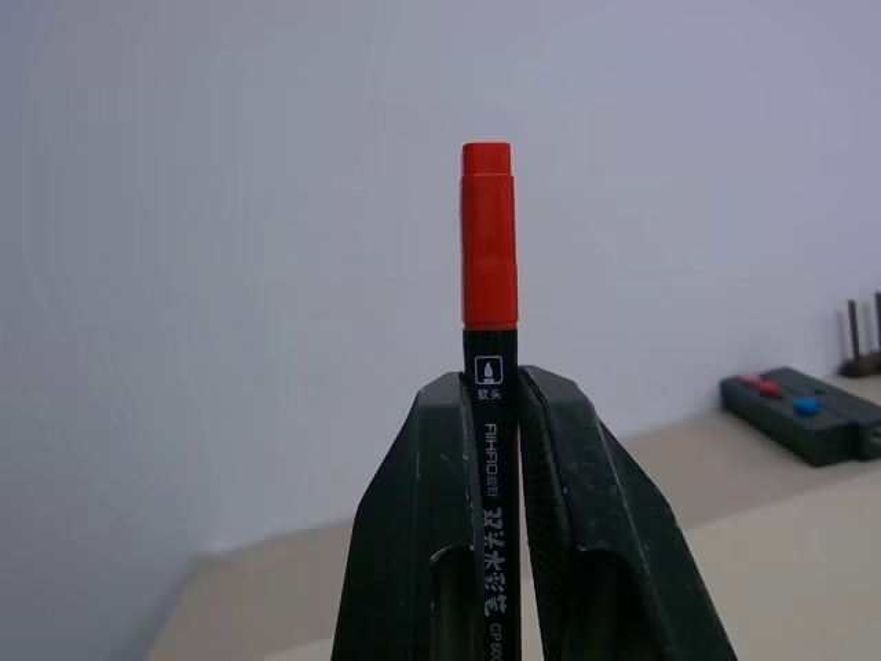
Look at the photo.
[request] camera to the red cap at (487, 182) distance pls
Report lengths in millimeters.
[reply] 98mm
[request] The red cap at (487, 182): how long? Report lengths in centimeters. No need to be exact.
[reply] 3cm
